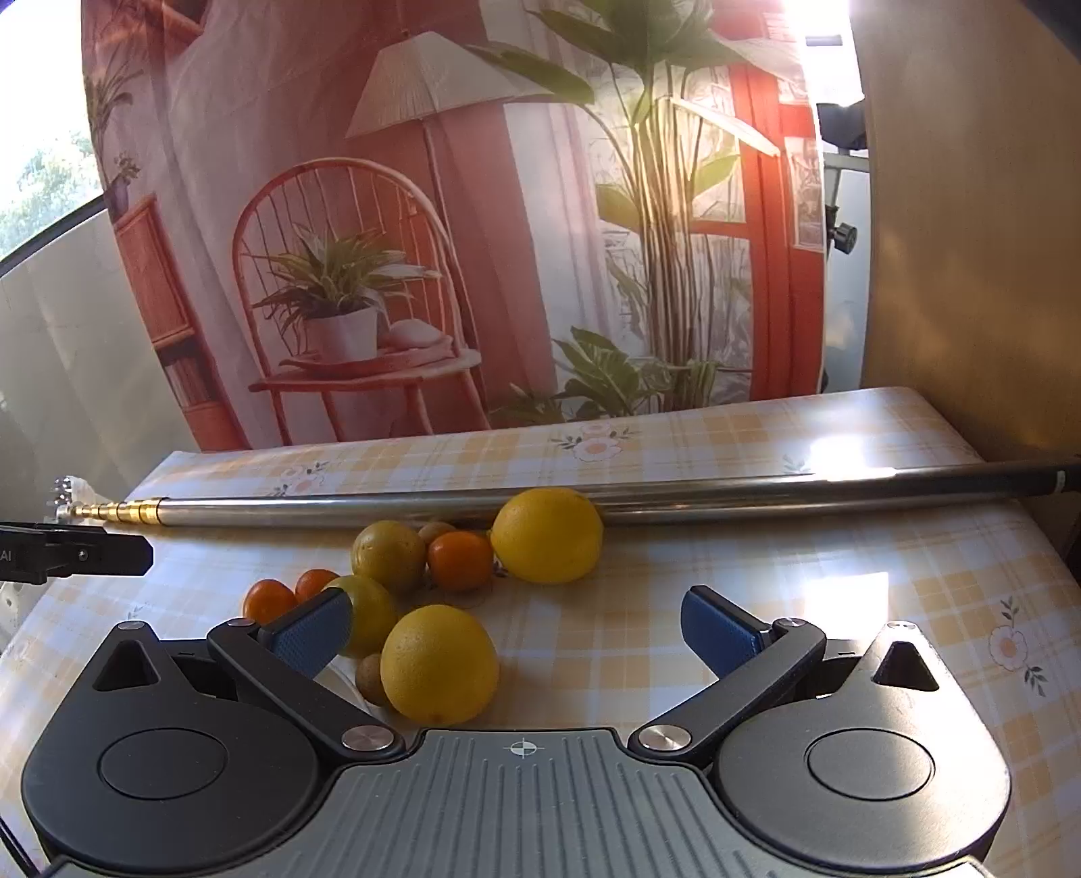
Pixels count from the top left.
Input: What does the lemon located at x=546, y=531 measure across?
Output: 6.2 cm
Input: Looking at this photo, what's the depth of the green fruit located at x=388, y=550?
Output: 28.5 cm
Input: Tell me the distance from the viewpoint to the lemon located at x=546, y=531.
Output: 26.5 cm
